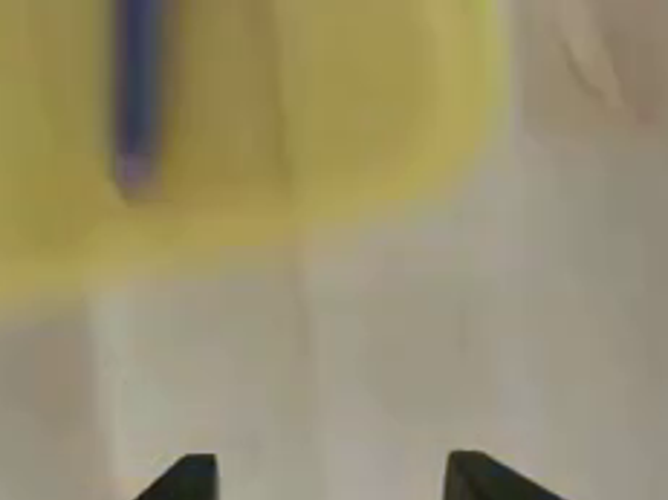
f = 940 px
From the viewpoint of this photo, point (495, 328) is 0.18 m away.
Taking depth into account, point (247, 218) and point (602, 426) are 0.08 m apart.
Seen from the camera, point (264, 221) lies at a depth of 0.19 m.
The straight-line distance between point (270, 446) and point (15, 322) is 0.06 m.
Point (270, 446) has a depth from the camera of 0.19 m.
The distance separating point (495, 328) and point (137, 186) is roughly 0.08 m.
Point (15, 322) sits 0.20 m from the camera.
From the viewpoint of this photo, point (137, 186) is 0.19 m away.
